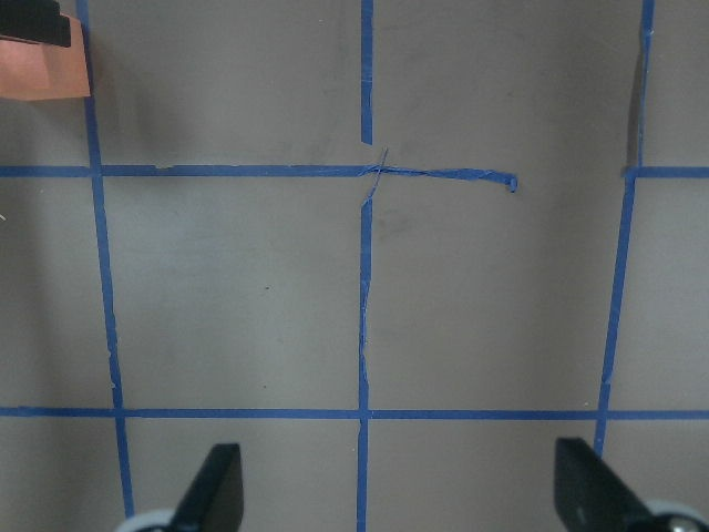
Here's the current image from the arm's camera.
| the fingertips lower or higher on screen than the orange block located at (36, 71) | lower |
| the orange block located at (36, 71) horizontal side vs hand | left |
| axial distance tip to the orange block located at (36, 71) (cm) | 26.3 |
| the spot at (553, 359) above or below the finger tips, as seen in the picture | above |
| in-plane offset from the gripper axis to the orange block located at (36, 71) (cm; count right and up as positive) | (-26.5, 18.2) |
